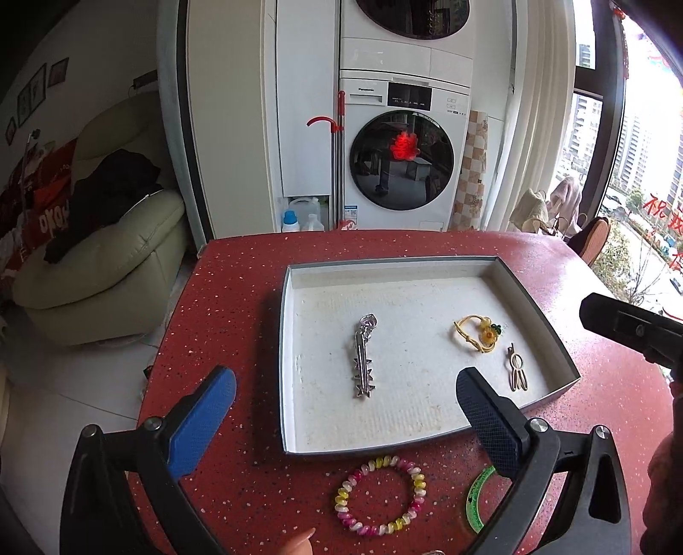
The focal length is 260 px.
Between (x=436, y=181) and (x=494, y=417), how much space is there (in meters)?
1.293

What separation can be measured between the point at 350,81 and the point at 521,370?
1.118 m

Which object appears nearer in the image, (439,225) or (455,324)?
(455,324)

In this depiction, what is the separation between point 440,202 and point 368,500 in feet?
4.359

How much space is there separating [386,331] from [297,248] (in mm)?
202

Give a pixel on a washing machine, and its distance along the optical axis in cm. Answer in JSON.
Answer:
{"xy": [401, 154], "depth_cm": 105.5}

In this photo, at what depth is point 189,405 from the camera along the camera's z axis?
0.074 metres

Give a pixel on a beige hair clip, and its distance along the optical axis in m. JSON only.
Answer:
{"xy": [517, 375], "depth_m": 0.222}

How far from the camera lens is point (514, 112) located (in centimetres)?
97.0

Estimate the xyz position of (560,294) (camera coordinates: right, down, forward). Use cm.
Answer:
(35.7, 0.4, 32.8)

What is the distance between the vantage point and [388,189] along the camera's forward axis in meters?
1.172

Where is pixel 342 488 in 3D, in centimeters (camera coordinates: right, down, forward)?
(-0.1, 14.6, 15.6)

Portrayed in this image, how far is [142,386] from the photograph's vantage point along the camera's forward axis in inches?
29.20

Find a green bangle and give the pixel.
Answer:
(476, 498)

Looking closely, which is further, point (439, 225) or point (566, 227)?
point (439, 225)

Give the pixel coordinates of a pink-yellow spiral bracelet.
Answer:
[380, 491]

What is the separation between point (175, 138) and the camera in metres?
0.672

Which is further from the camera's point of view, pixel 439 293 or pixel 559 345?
pixel 439 293

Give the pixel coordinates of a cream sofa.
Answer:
(107, 256)

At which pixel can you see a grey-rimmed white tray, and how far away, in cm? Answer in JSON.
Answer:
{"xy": [285, 342], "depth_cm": 23.9}

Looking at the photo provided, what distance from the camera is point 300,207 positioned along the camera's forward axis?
4.001 feet

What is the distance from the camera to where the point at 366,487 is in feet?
0.532

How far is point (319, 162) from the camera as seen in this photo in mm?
1095
